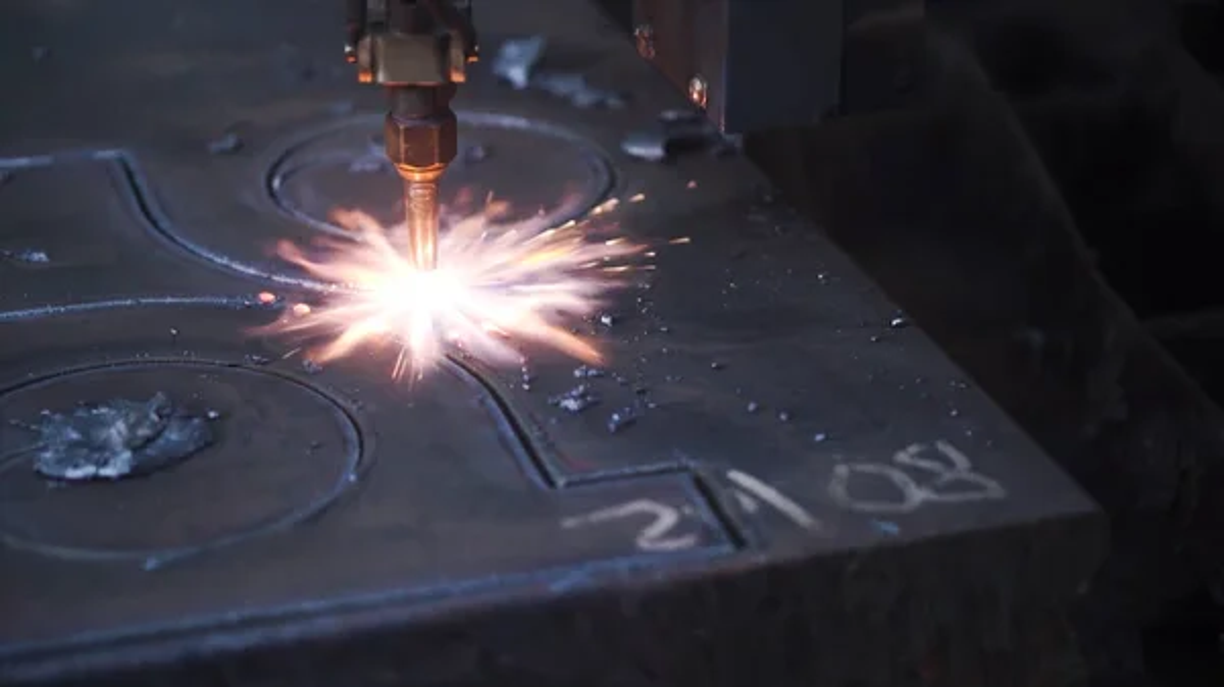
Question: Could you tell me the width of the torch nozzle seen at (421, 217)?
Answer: 1.4 cm

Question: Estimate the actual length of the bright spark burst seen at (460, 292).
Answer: 17.5 cm

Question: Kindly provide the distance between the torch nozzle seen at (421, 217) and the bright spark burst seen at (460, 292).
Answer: 5.6 cm

